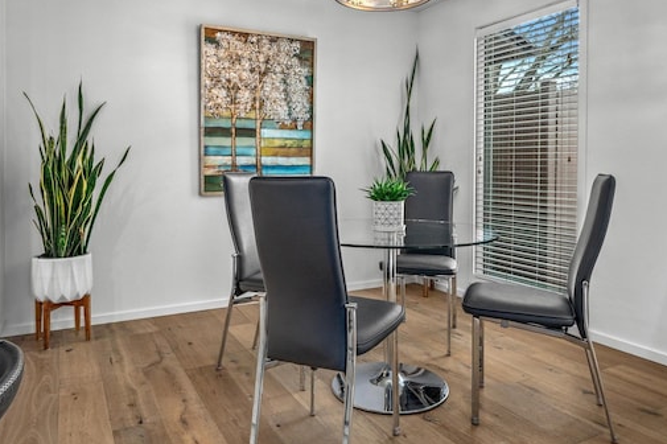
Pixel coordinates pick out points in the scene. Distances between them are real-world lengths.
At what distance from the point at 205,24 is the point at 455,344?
2847mm

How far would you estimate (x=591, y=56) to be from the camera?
10.7 feet

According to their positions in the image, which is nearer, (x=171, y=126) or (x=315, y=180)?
(x=315, y=180)

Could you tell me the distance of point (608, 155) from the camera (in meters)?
3.21

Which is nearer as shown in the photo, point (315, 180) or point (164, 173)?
point (315, 180)

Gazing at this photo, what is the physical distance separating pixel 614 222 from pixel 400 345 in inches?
58.7

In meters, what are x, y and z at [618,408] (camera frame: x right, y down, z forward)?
(1.29, 0.84, 2.39)

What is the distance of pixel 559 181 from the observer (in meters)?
3.56

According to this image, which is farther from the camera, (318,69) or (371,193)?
(318,69)

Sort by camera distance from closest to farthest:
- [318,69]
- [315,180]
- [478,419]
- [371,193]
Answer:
[315,180] < [478,419] < [371,193] < [318,69]

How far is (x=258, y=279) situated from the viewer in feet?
8.85

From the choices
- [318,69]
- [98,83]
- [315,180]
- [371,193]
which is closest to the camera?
[315,180]

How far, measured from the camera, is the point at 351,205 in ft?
15.0

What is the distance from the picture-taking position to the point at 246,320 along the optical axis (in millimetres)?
3721

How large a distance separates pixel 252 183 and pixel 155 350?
5.94 feet

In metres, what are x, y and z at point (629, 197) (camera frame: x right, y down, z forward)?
(1.74, -0.15, 3.10)

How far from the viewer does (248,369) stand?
2833mm

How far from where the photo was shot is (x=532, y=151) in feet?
12.3

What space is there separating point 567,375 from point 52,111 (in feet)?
11.5

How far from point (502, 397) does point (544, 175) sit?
1766 millimetres

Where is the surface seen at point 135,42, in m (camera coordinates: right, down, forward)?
(-1.39, -1.26, 3.60)

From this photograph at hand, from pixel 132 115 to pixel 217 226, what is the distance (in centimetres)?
101

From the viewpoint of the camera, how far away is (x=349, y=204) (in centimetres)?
456
